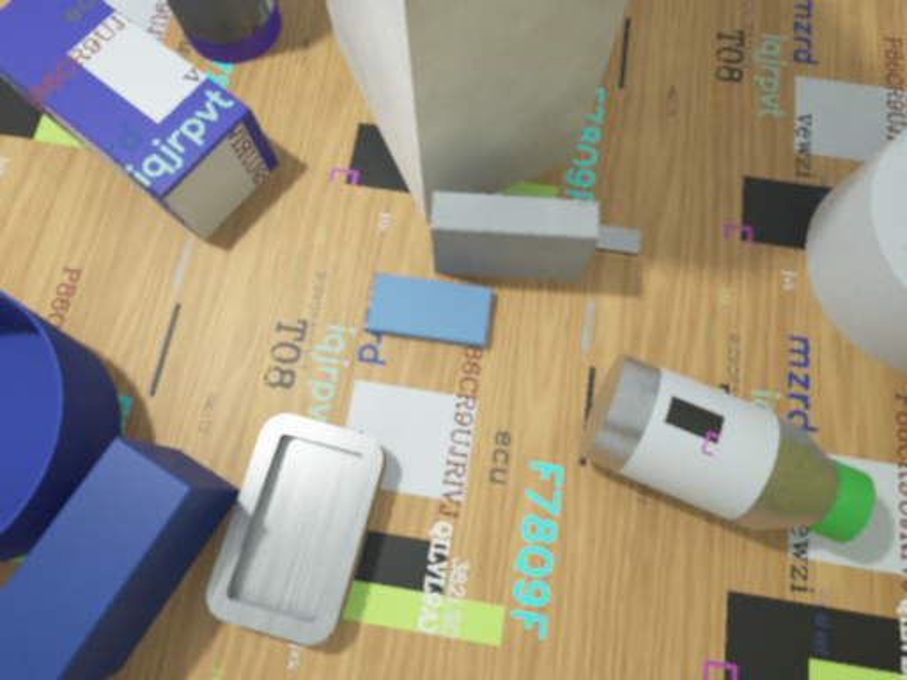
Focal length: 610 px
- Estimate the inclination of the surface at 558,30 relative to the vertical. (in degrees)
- 0°.
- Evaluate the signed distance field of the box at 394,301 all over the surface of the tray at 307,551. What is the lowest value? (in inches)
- 1.8 inches.
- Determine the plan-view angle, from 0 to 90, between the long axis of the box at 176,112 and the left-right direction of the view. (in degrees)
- 38°.
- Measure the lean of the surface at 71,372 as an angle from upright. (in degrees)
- 6°.
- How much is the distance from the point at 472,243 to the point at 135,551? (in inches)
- 6.7 inches.
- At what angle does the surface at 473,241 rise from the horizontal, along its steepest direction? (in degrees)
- 90°.
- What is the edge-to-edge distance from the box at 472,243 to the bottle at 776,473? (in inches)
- 1.7 inches.
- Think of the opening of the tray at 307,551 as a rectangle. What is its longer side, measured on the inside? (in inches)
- 2.7 inches.
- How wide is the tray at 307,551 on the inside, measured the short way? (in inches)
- 1.5 inches.
